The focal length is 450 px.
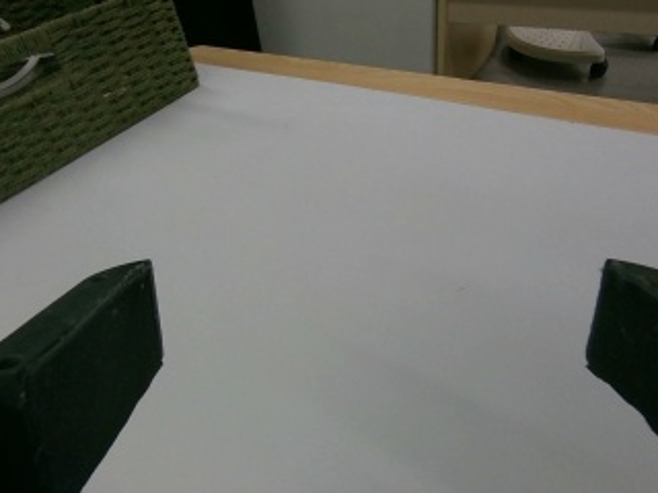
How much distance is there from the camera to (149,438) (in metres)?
0.231

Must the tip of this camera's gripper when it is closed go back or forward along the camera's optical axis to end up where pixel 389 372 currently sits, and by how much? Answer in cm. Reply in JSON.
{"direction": "forward", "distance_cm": 12.7}

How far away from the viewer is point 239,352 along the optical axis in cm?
26.2

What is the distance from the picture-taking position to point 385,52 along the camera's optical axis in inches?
60.77

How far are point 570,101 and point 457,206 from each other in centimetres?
21.6

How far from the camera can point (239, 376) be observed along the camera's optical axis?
25.0cm

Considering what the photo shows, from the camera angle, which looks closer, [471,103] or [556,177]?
[556,177]

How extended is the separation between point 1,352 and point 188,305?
0.780 feet

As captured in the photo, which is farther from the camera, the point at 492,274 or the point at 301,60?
the point at 301,60

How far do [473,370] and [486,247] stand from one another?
93mm

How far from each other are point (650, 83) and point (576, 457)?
6.021 ft

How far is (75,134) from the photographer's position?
0.455 meters

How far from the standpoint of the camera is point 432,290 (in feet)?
0.902

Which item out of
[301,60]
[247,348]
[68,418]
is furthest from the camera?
[301,60]

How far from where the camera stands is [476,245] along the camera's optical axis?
0.297 metres

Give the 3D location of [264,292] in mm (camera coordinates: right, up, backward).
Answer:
(-42, -30, -294)

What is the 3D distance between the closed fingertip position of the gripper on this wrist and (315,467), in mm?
138

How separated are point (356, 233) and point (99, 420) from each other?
258mm

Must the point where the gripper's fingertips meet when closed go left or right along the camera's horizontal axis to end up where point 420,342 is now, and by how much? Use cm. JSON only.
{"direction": "right", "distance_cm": 4.2}

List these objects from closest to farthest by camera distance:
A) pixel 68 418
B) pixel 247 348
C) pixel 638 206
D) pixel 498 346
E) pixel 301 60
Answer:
pixel 68 418 < pixel 498 346 < pixel 247 348 < pixel 638 206 < pixel 301 60

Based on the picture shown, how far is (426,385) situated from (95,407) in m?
0.187

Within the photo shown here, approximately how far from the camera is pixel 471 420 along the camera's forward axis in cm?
21.5

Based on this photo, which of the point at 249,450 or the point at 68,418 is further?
the point at 249,450

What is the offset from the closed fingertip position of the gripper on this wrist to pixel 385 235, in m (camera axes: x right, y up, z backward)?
(0.030, 0.014, -0.204)

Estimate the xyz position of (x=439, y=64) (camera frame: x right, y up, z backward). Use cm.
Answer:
(36.9, 60.9, -148.7)

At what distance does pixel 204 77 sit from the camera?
1.905 ft

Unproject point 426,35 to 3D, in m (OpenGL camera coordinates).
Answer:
(0.319, 0.686, -1.445)
